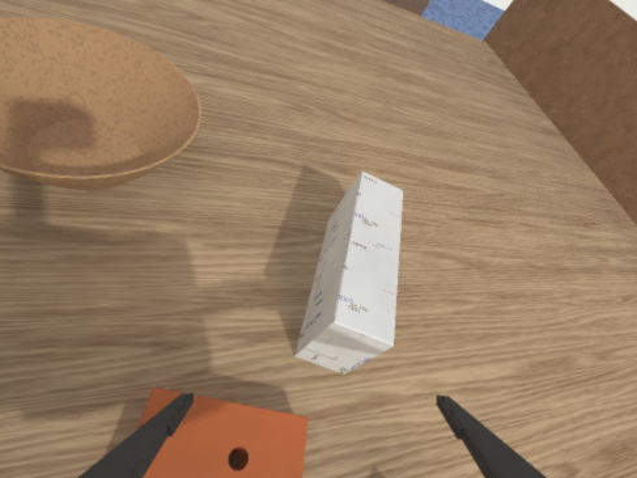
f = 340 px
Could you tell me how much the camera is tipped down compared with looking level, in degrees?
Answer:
48
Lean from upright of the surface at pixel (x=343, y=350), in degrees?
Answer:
0
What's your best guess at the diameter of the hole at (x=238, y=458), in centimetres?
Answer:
1
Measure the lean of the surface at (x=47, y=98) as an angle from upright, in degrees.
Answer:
38
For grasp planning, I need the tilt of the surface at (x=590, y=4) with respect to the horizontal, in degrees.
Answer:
90
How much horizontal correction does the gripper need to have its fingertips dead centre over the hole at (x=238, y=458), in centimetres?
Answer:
3
